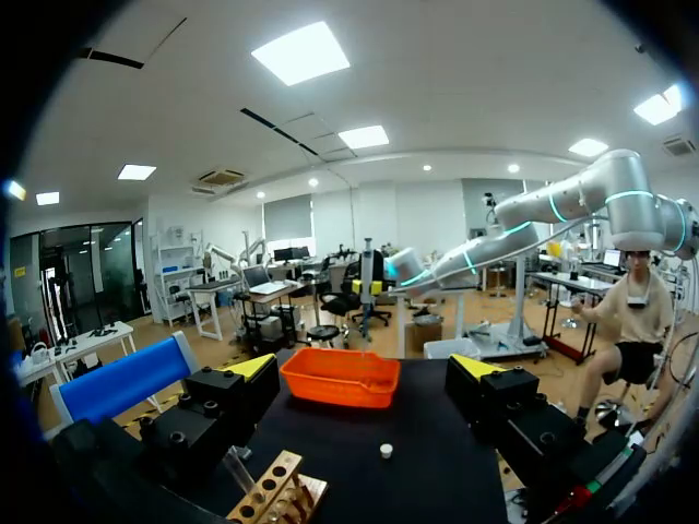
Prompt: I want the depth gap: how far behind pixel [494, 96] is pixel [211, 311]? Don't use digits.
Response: two hundred thirty-nine centimetres

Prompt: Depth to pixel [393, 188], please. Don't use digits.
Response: five hundred eight centimetres

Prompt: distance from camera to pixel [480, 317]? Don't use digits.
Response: two hundred ninety-six centimetres

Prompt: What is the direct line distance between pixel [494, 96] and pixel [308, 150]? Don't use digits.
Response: two hundred sixty-five centimetres

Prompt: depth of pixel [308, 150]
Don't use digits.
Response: three hundred ten centimetres

